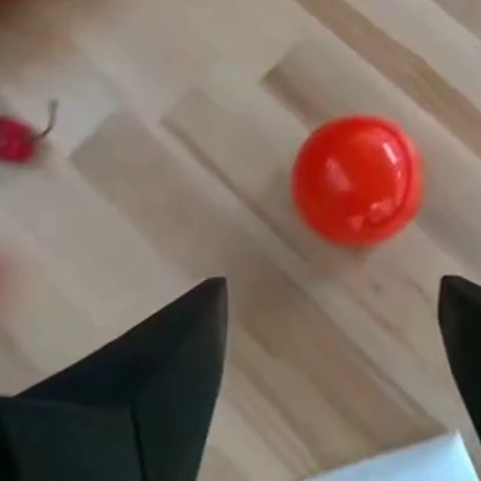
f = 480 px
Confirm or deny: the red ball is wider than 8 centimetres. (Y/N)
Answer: N
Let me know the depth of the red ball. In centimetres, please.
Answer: Roughly 18.9 centimetres
